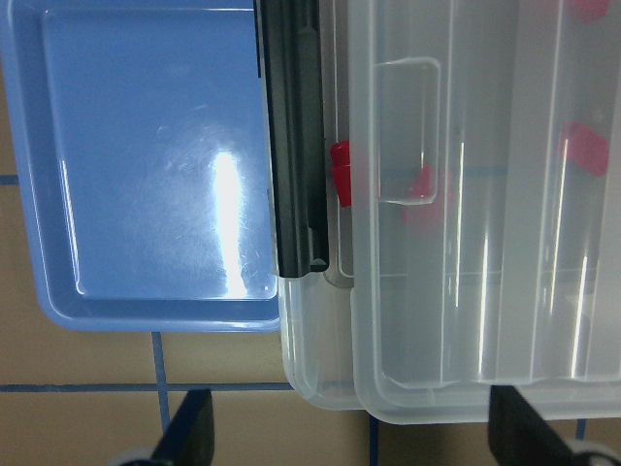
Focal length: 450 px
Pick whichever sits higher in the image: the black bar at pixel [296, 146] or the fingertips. the black bar at pixel [296, 146]
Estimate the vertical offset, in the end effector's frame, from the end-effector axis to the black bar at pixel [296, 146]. 97mm up
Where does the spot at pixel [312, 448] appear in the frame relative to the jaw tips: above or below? below
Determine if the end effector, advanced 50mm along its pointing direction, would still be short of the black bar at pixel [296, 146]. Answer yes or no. yes
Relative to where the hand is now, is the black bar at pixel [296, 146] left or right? left
